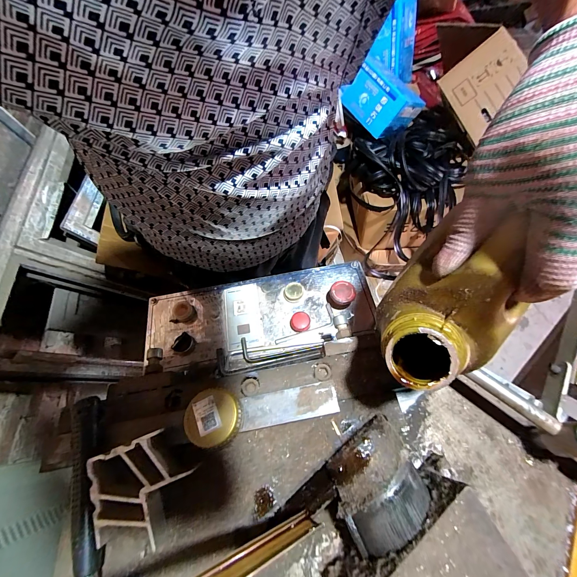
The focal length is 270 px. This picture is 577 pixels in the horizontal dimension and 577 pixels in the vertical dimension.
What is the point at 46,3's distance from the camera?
129 millimetres

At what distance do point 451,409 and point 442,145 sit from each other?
1.15 m

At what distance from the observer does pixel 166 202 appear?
317 mm

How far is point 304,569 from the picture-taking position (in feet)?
0.81

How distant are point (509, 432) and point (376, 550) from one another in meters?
0.20

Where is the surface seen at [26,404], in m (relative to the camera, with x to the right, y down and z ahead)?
(-0.888, 0.393, 0.907)

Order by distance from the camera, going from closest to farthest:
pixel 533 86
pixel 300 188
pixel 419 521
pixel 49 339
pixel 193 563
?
pixel 533 86 < pixel 419 521 < pixel 193 563 < pixel 300 188 < pixel 49 339

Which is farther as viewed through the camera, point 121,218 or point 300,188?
point 121,218

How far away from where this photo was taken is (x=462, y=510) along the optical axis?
0.622 ft

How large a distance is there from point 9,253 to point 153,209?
2.360 feet

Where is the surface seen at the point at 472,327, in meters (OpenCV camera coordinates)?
(0.131, 0.028, 0.191)

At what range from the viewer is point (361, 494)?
0.689ft

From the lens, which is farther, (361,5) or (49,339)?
(49,339)

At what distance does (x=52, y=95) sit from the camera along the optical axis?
0.512 feet

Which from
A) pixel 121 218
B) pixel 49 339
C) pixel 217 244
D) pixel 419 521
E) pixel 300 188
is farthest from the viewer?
pixel 49 339

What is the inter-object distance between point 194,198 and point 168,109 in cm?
11.3

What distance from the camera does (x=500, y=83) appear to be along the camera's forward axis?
0.98 m

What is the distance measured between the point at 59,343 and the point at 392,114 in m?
1.58

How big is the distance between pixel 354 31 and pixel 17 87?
0.24 meters

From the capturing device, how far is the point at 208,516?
23.2 cm

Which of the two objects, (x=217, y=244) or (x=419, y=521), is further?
(x=217, y=244)

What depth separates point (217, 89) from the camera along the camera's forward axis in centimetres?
19.7

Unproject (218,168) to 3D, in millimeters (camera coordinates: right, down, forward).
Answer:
(-69, -119, 265)
